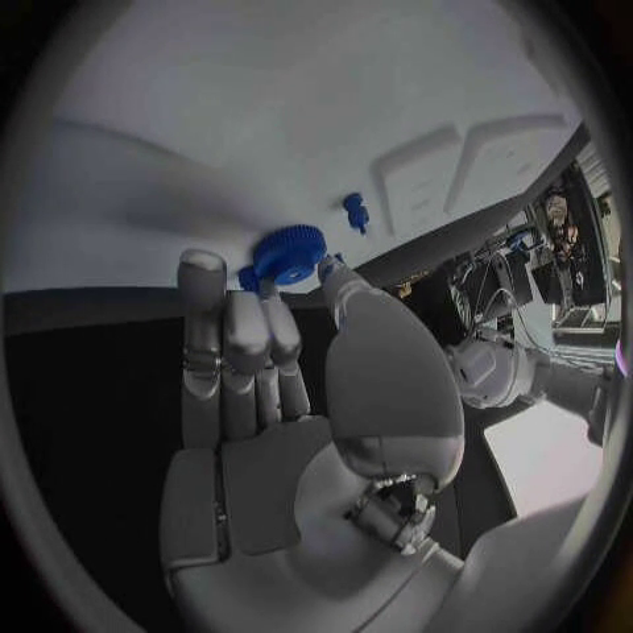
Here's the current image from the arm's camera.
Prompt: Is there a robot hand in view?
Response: Yes, a grey one.

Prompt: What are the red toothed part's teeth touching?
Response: The toothed part is blue, not red.

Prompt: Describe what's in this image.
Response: A wrist camera view of a grey robot hand reaching toward blue plastic parts on a pale surface, with a cluttered workspace off to the right.

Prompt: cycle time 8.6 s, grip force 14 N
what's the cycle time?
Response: 8.6 s

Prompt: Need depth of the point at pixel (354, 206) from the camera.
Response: The range from the camera to the point at pixel (354, 206) is 10.2 cm.

